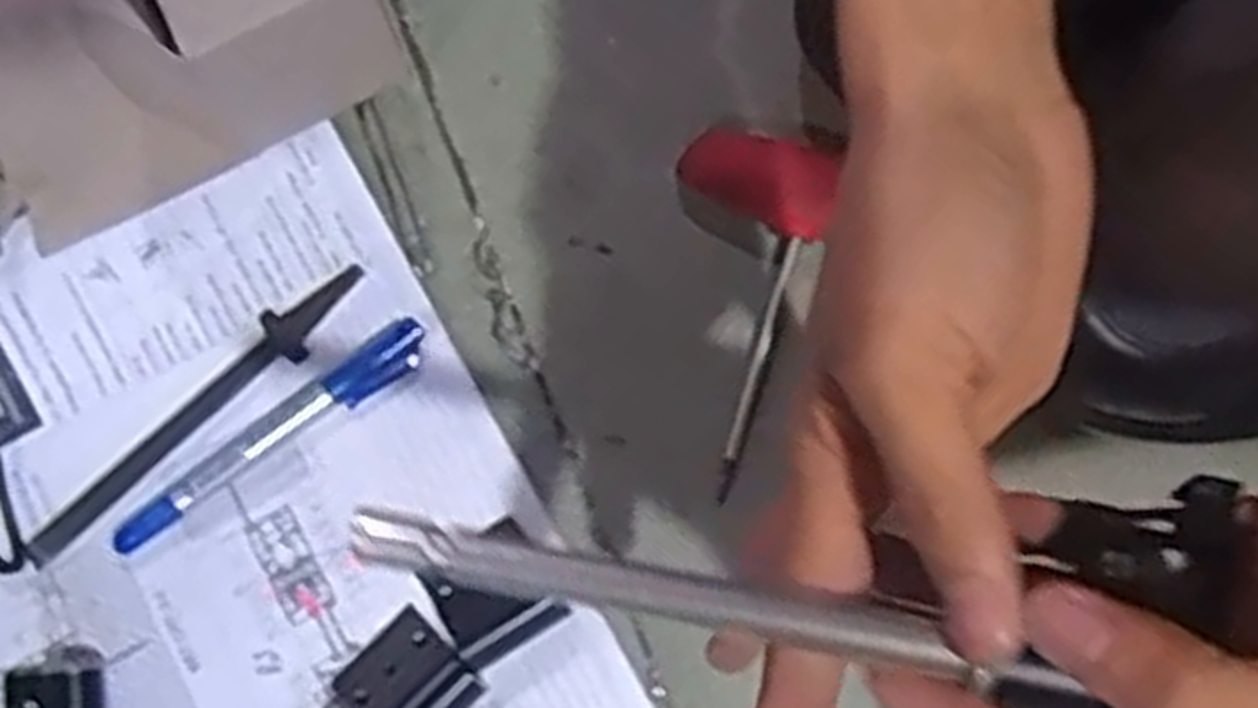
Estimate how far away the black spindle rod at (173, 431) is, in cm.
52.0
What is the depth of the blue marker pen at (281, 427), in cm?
51.1
